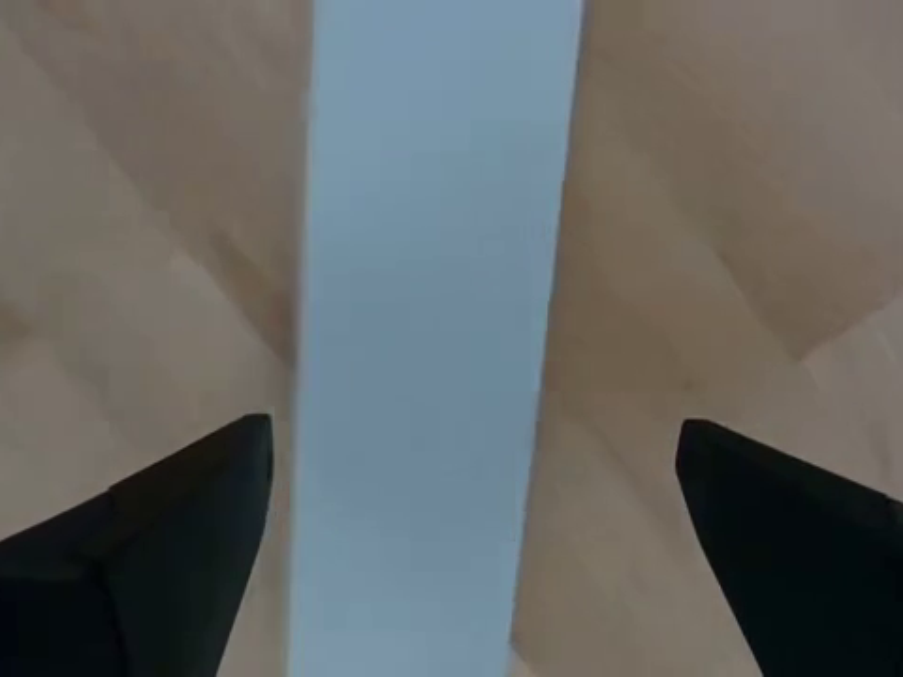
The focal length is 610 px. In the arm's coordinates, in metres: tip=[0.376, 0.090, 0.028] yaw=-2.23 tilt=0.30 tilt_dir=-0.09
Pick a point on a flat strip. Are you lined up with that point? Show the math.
Flat strip: at (429, 299)
Where the gripper would land: (479, 419)
Gap right in the picture ≈ -0.010 m
Gap up in the picture ≈ 0.025 m
Picture right, in the arm's axes = (cos(yaw), sin(yaw)) = (cos(-2.23), sin(-2.23)) = (-0.612, -0.790)
Picture up, in the arm's axes = (-sin(yaw), cos(yaw)) = (0.790, -0.612)
Move = gap right · picture right + gap up · picture up = -0.010 · (-0.612, -0.790) + 0.025 · (0.790, -0.612) = (0.026, -0.007) m
Goal = tip + move = (0.376, 0.090) + (0.026, -0.007) = (0.402, 0.083) m
Distance to move = √(0.026² + (-0.007)²) = 0.027 m
Lined up (within 0.02 m)? 0.027 ≥ 0.02, so no
